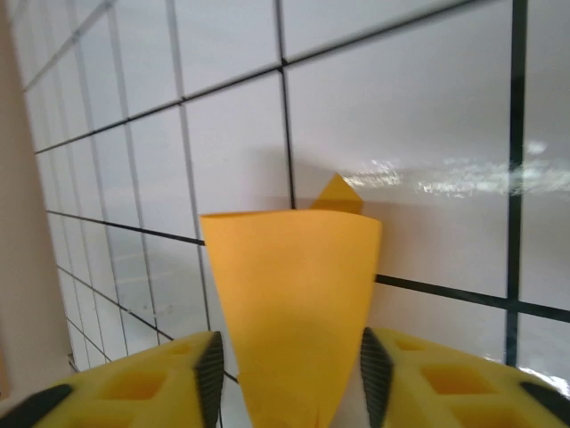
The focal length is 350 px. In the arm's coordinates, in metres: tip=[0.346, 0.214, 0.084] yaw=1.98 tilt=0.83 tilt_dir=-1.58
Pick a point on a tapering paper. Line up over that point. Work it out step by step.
Tapering paper: at (294, 302)
Where the gripper would land: (415, 281)
Gap right in the image ≈ -0.048 m
Gap up in the image ≈ -0.015 m
Image right, in the arm's axes = (cos(yaw), sin(yaw)) = (cos(1.98), sin(1.98)) = (-0.398, 0.917)
Image up, in the arm's axes = (-sin(yaw), cos(yaw)) = (-0.917, -0.398)
Move = gap right · image right + gap up · image up = -0.048 · (-0.398, 0.917) + (-0.015) · (-0.917, -0.398) = (0.033, -0.038) m
Goal = tip + move = (0.346, 0.214) + (0.033, -0.038) = (0.379, 0.176) m
Length of the move = √(0.033² + (-0.038)²) = 0.050 m
Lined up to begin with (within 0.02 m)? 0.050 ≥ 0.02, so no
